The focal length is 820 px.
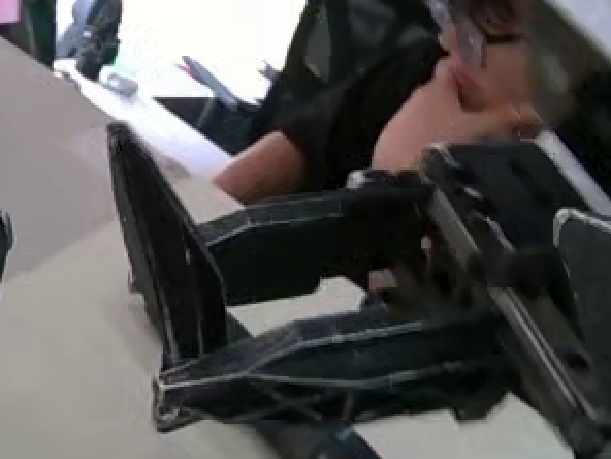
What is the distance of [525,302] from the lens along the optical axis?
0.17 metres

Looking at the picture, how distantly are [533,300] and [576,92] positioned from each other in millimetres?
45

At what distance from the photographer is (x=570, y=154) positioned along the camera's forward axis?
185 mm

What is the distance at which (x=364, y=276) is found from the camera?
21.9 centimetres

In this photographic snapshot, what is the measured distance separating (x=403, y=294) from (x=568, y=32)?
0.249ft

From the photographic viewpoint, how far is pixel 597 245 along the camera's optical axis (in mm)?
100

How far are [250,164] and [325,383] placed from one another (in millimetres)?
939

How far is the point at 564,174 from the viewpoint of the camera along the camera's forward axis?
0.627 ft

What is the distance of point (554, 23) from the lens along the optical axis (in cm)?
17.6

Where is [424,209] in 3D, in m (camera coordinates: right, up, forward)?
(0.029, 0.005, 0.205)

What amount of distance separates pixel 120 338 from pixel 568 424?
348 millimetres

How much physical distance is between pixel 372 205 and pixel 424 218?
0.01 metres

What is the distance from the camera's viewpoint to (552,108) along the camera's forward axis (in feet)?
0.61

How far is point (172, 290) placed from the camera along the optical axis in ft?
0.50

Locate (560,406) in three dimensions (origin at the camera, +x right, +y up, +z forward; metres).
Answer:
(0.047, -0.033, 0.160)

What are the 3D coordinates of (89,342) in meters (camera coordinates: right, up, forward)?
(-0.121, -0.063, 0.448)

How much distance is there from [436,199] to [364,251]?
2.3 centimetres

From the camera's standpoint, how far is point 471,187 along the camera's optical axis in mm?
191
